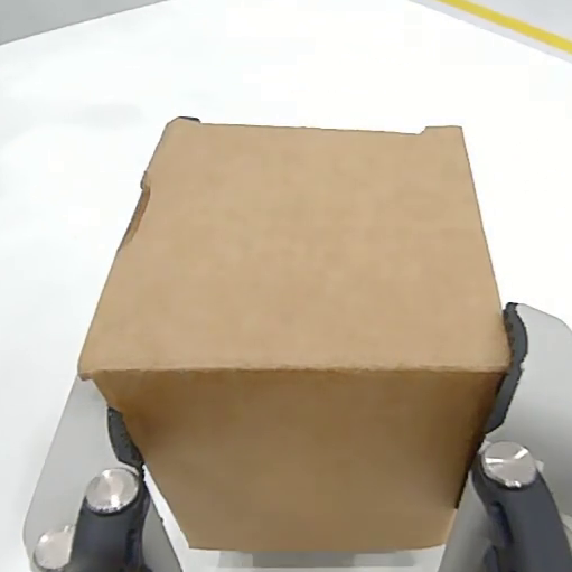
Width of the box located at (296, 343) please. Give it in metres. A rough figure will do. 0.08 meters
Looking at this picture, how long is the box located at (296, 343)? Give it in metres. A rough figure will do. 0.11 meters
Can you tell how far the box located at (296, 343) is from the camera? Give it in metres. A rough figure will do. 0.10 meters
